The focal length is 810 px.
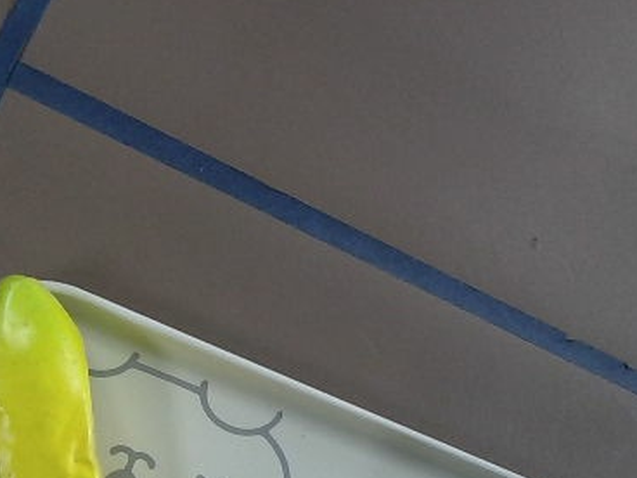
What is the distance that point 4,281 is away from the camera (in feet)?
0.779

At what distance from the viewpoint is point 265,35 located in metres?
0.300

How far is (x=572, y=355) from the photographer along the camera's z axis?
0.324 meters

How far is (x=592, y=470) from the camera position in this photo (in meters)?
0.321

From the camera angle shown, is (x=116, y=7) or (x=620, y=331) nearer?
(x=116, y=7)

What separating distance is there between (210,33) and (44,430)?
0.150 metres

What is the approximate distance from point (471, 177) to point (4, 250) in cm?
17.5

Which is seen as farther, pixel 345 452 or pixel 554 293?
pixel 554 293

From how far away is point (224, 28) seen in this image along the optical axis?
11.61 inches

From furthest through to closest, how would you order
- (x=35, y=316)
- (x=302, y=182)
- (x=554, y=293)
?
(x=554, y=293) → (x=302, y=182) → (x=35, y=316)

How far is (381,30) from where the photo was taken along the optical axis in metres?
0.314

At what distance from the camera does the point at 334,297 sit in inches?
11.65

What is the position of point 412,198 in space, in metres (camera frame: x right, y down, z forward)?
(0.036, -0.015, 0.310)

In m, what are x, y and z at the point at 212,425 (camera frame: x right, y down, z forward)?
(-0.037, 0.065, 0.275)

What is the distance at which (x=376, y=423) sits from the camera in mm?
285

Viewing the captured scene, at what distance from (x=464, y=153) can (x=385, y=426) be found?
0.365 feet

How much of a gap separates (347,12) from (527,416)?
0.170 metres

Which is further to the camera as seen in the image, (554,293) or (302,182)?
(554,293)

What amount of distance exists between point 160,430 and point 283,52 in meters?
0.143

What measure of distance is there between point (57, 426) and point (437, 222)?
0.524 feet

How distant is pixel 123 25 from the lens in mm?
284

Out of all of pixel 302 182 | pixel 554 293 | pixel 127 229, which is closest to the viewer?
pixel 127 229

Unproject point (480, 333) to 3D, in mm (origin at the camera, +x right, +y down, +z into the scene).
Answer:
(63, 37, 313)
